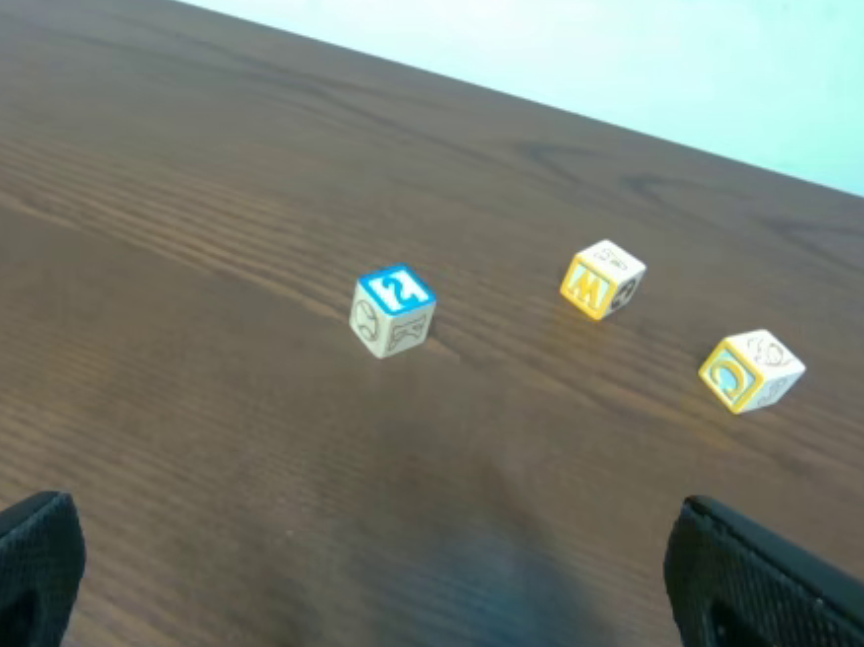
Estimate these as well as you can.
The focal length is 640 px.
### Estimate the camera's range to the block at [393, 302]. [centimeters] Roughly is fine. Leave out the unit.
30

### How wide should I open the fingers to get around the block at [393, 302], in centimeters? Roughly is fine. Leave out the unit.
4

